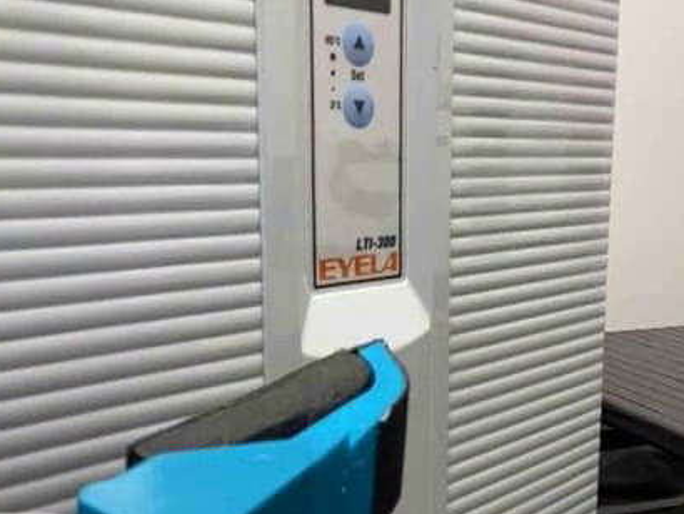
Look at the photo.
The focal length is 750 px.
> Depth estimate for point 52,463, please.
Approx. 17.5 cm
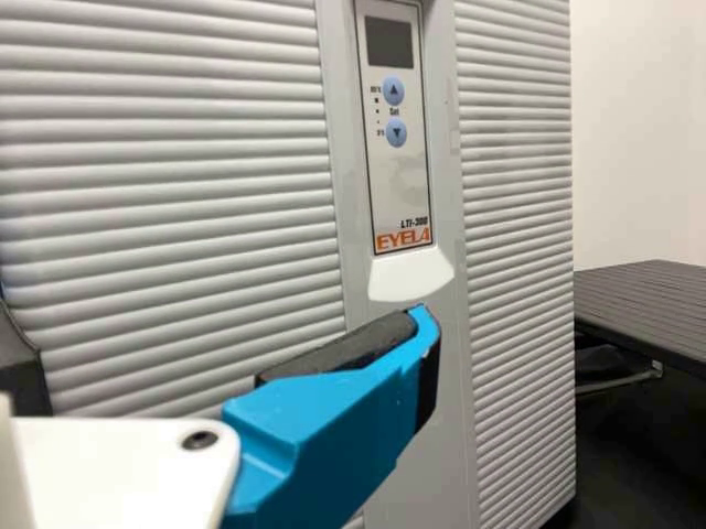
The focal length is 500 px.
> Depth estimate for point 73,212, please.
Approx. 15.6 cm
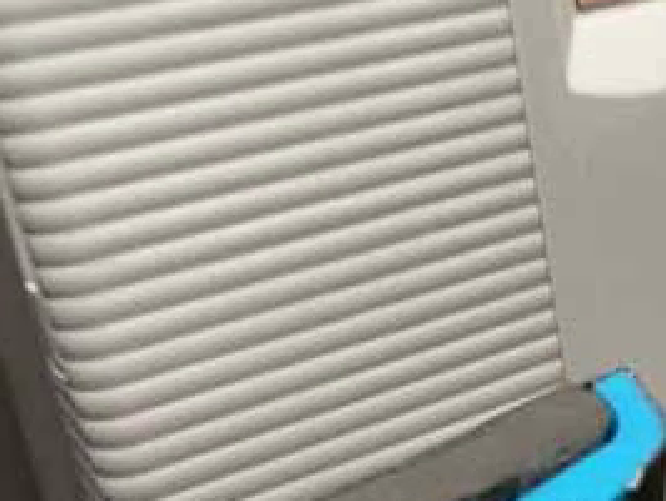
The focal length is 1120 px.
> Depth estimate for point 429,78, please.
Approx. 25.7 cm
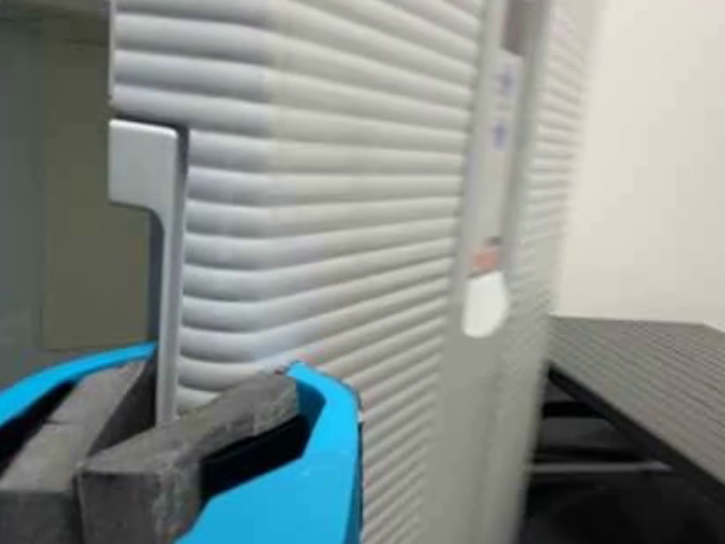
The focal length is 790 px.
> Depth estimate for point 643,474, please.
Approx. 62.4 cm
